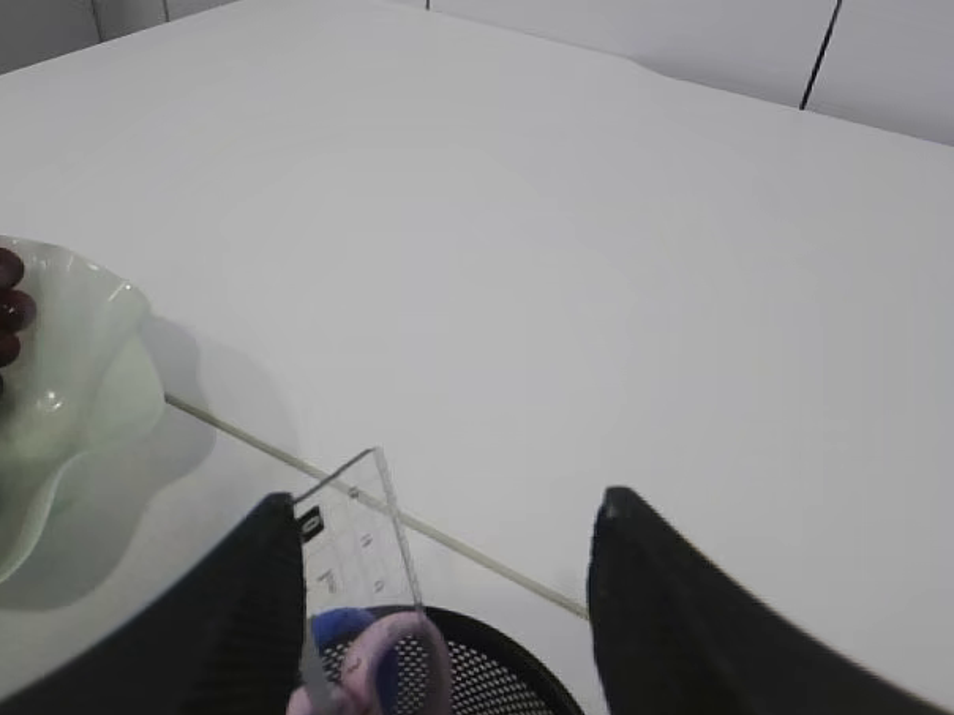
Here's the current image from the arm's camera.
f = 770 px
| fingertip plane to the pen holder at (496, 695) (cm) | 2.6 |
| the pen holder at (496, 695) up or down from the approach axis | down |
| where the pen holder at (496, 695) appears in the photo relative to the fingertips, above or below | below |
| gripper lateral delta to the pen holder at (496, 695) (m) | right 0.012 |
